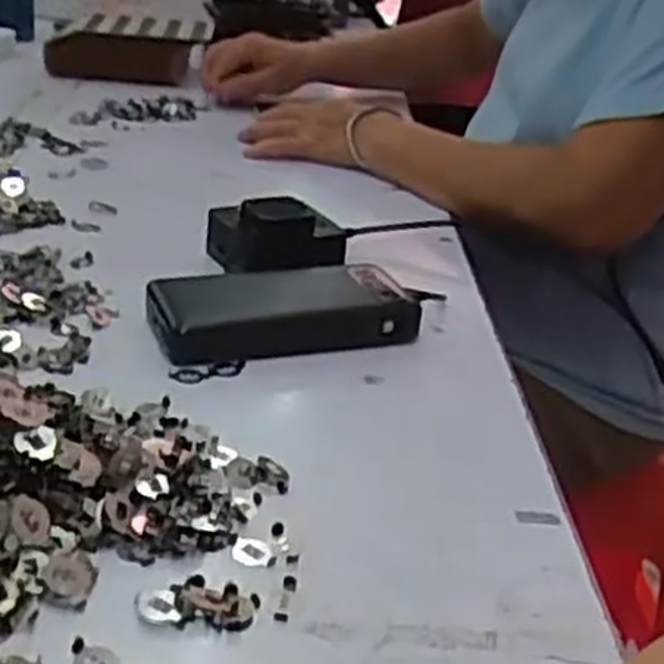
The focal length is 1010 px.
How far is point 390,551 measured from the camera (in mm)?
440

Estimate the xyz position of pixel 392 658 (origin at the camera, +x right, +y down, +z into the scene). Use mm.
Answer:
(23, 123, 386)

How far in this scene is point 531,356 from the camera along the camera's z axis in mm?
923

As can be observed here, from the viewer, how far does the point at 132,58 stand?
3.835 ft

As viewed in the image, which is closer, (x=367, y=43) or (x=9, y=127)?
(x=9, y=127)

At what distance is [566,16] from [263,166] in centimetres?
32.4

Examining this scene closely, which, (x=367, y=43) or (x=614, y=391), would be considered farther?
(x=367, y=43)

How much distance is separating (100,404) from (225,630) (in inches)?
6.63

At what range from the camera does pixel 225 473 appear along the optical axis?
1.548 feet

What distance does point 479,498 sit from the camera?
1.577 ft

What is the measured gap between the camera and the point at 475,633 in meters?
0.40

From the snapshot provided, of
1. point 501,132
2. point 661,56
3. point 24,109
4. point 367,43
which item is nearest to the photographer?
point 661,56

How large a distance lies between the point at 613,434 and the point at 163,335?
1.856 ft

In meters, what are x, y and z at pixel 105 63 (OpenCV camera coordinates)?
(-0.268, -0.316, 1.176)

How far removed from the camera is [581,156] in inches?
30.77

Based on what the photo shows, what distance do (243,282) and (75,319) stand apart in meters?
0.10

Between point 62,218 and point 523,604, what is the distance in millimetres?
480

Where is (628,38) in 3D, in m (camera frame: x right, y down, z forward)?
(0.225, -0.224, 0.780)

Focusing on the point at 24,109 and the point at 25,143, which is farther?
the point at 24,109

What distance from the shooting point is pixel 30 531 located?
401 mm

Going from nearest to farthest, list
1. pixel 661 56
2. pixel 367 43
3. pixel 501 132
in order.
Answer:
pixel 661 56 → pixel 501 132 → pixel 367 43

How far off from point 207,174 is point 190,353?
33.8 centimetres

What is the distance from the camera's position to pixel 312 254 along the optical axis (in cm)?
67.4
